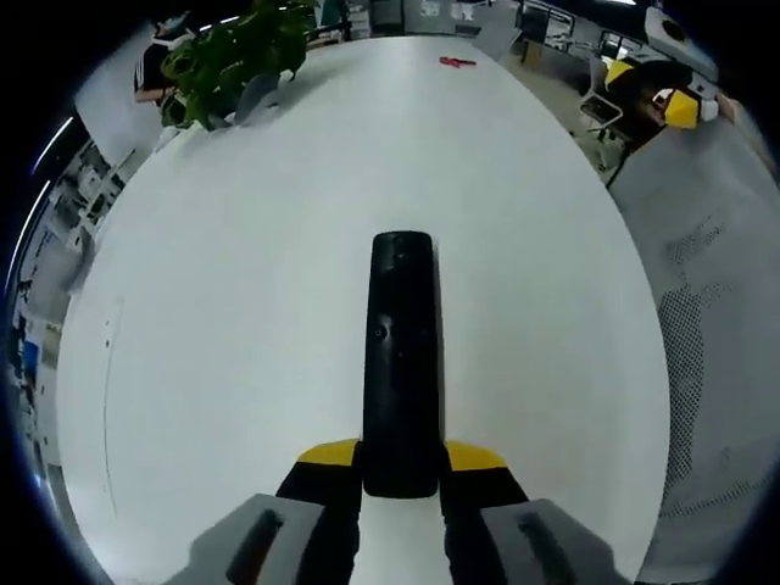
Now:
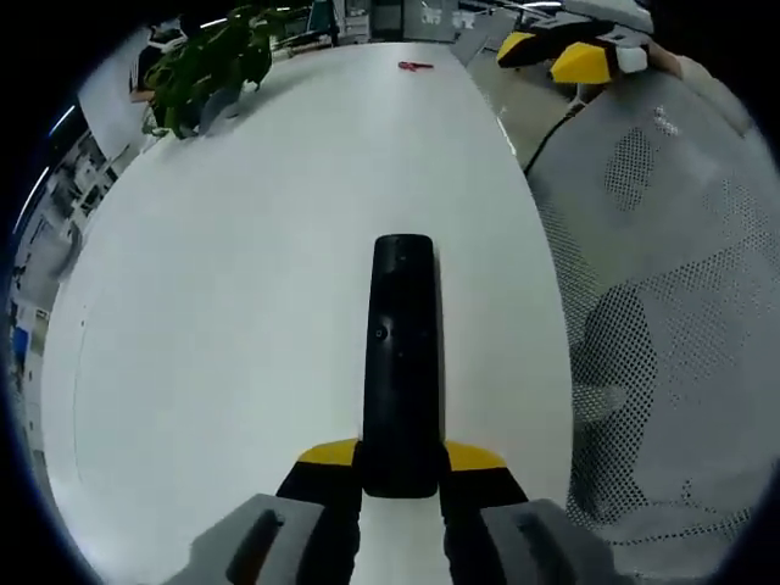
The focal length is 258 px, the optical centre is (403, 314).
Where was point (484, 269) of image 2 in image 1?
[610, 286]
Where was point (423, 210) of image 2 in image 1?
[553, 225]
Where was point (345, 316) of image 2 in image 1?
[521, 334]
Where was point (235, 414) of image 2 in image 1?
hidden
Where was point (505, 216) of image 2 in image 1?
[610, 234]
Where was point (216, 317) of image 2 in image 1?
[350, 342]
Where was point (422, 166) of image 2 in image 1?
[533, 176]
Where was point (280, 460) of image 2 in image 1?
hidden
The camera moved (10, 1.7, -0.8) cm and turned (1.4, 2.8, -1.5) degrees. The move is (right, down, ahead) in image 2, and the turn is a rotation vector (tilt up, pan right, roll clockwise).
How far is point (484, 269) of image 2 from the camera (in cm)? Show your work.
In image 1: (610, 286)
Lens distortion: too large to triangulate
Depth by eye ≈ 17.0 cm
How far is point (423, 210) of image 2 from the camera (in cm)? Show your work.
In image 1: (553, 225)
Lens distortion: too large to triangulate
Depth by eye ≈ 19.2 cm
